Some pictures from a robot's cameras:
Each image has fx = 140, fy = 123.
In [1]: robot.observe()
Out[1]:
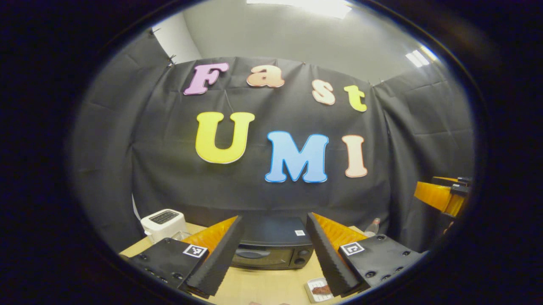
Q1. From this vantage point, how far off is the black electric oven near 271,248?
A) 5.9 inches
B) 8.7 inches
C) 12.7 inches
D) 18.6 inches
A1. C) 12.7 inches

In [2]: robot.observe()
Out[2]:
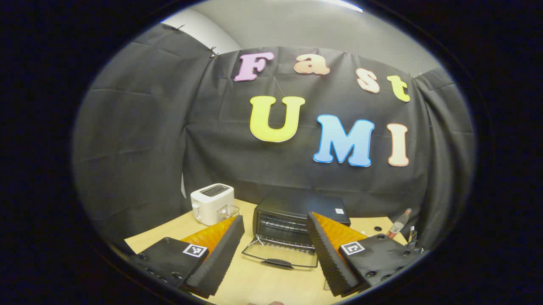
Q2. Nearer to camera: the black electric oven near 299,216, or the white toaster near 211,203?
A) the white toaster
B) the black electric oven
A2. B) the black electric oven

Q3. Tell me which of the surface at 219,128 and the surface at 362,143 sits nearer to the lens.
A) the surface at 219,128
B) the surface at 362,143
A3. B) the surface at 362,143

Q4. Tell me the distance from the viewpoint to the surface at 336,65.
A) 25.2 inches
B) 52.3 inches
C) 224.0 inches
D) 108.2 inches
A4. A) 25.2 inches

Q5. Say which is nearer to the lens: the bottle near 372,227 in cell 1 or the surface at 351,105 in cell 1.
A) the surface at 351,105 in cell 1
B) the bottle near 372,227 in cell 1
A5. B) the bottle near 372,227 in cell 1

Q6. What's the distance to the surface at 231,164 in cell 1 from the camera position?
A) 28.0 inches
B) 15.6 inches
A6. A) 28.0 inches

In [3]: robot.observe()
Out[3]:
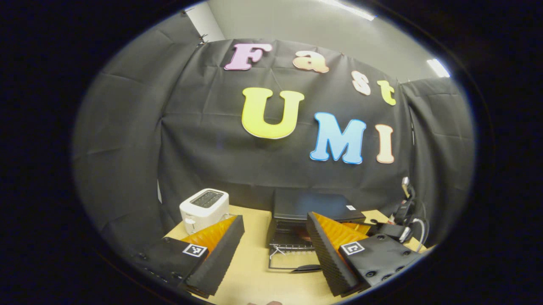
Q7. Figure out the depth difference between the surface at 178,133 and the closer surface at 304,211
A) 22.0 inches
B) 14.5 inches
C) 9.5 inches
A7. C) 9.5 inches

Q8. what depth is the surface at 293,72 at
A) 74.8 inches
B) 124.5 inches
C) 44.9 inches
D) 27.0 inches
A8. D) 27.0 inches

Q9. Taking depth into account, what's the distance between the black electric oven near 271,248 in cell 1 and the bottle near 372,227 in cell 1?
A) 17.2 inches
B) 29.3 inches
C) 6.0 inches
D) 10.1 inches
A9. A) 17.2 inches

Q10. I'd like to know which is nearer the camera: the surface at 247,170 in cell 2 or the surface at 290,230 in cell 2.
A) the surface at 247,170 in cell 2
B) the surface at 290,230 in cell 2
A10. B) the surface at 290,230 in cell 2

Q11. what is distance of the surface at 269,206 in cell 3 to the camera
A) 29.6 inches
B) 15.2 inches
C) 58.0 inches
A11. A) 29.6 inches

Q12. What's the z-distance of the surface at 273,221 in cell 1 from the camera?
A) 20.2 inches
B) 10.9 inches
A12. A) 20.2 inches

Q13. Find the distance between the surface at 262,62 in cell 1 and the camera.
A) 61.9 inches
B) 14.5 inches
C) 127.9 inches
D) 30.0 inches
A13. D) 30.0 inches

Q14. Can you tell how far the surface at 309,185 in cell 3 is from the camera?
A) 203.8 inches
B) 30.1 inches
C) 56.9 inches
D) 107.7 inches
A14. B) 30.1 inches

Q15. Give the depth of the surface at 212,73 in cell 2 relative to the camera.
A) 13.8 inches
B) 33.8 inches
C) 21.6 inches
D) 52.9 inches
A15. B) 33.8 inches

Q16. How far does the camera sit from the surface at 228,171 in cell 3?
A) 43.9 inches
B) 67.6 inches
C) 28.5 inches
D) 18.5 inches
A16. C) 28.5 inches

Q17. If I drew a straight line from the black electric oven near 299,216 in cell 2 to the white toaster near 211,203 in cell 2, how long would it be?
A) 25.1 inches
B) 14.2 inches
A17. B) 14.2 inches

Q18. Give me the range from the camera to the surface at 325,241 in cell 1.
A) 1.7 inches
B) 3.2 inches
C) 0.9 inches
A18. B) 3.2 inches

